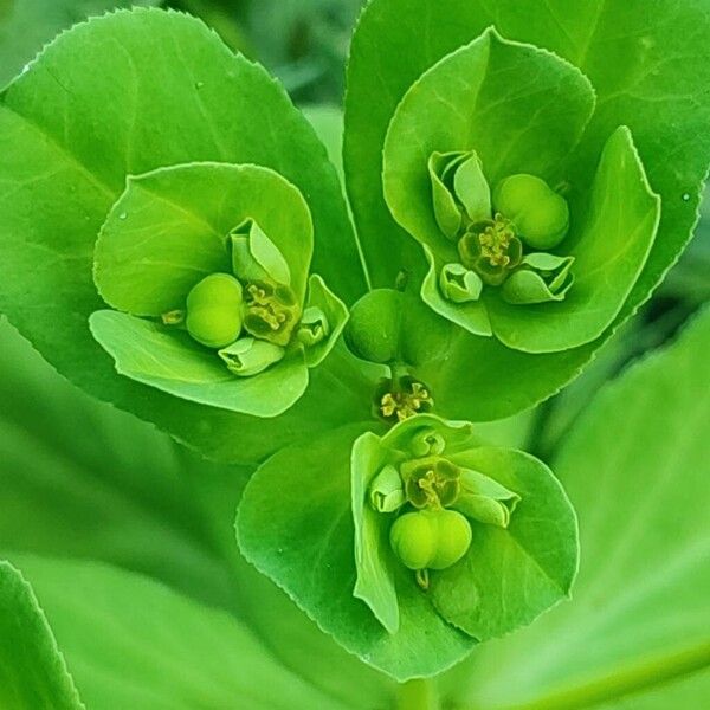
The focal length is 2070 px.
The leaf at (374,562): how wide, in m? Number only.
0.014
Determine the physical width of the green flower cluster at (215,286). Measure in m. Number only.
0.011
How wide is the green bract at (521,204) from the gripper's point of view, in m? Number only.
0.013
